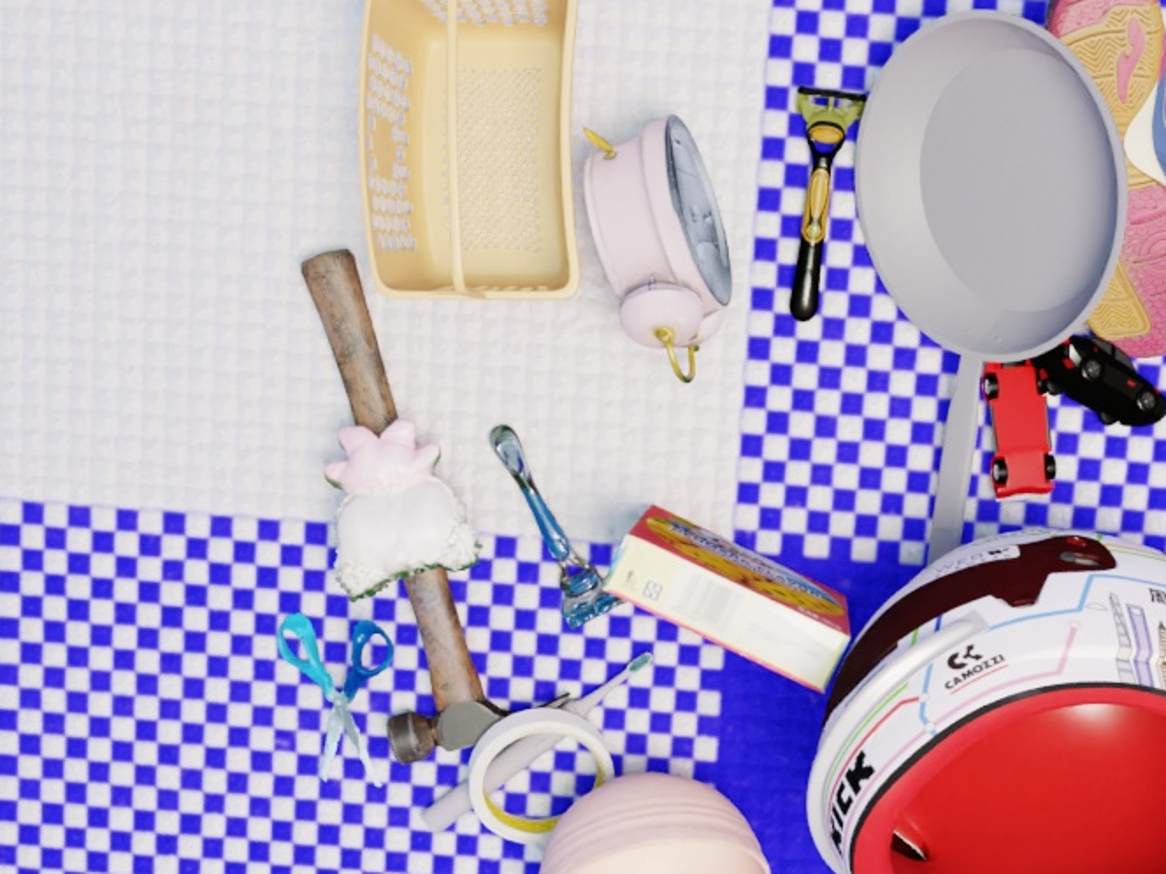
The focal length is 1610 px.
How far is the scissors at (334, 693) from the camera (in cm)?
104.3
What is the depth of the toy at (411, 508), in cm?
100.6
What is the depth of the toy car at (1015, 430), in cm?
102.5
